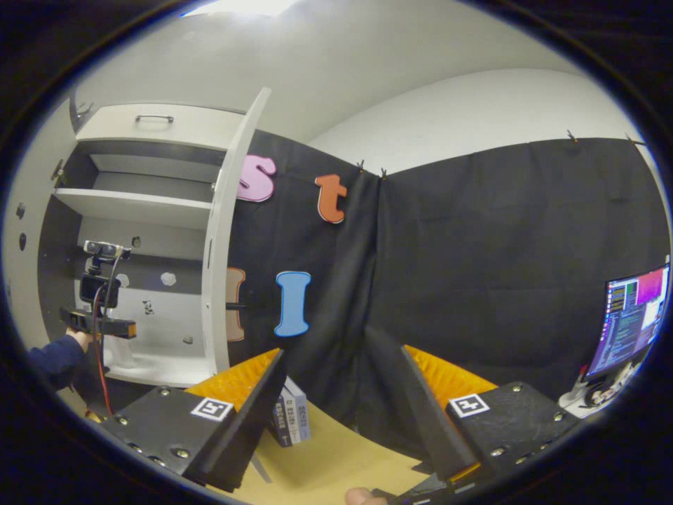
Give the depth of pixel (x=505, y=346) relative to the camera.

~54.9 centimetres

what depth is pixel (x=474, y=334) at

~65.7 centimetres

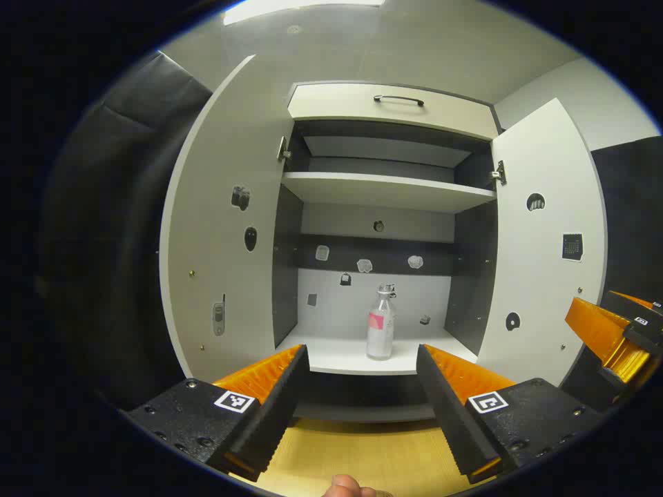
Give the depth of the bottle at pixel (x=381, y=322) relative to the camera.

~42.8 centimetres

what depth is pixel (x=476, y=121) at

~36.2 centimetres

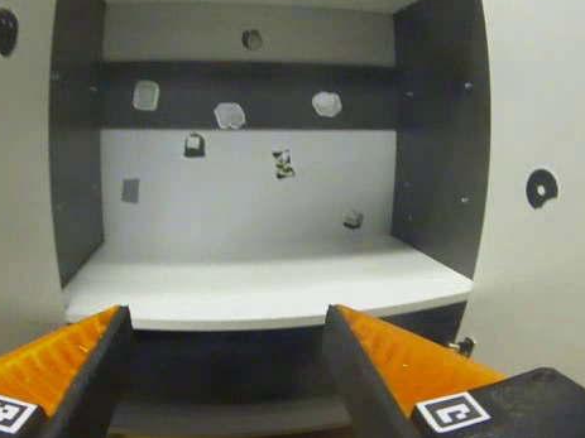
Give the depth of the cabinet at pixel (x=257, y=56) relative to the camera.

~57.7 centimetres

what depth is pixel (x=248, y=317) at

~39.3 centimetres

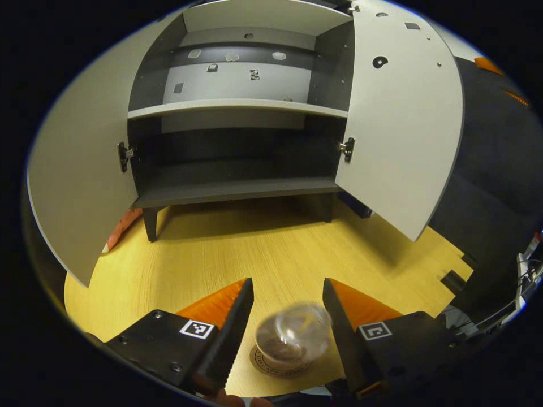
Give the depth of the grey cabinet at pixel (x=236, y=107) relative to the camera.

~29.8 centimetres

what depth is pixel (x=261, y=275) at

~32.6 centimetres

